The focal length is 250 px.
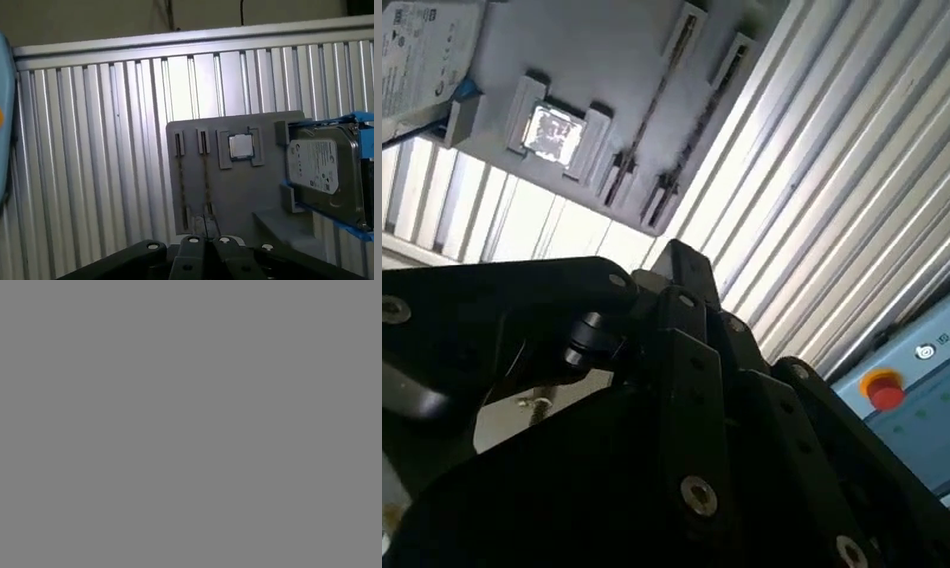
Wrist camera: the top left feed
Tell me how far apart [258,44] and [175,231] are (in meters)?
0.307

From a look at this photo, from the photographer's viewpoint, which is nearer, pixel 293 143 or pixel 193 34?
pixel 293 143

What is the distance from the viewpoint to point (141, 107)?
0.376m

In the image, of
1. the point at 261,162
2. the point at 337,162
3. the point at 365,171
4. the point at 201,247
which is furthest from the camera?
the point at 261,162

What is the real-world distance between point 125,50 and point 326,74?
0.307 metres

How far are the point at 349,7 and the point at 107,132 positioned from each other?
133.4 centimetres

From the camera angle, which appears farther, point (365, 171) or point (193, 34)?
point (193, 34)

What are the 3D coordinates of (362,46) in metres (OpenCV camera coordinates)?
(0.266, -0.142, 0.380)

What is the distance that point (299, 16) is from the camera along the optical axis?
1184 mm

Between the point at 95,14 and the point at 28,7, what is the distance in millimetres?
319

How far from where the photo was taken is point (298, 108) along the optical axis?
0.381 m

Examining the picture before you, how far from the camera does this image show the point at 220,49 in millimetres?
376

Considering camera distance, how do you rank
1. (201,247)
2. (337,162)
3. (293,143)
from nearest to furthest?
(201,247) → (337,162) → (293,143)

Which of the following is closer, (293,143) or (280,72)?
(293,143)

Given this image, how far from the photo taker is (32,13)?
116.8 cm

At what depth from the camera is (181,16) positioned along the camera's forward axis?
1.159m

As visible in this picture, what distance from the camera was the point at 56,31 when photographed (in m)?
1.158

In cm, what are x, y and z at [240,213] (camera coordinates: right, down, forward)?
(7.9, 10.8, 36.7)

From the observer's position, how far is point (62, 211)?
0.372 meters

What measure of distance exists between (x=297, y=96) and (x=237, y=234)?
0.227 meters

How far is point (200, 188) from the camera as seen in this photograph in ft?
1.199

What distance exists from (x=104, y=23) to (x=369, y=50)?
1.099 meters

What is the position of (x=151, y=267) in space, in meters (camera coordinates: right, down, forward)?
(-0.014, 0.051, 0.099)
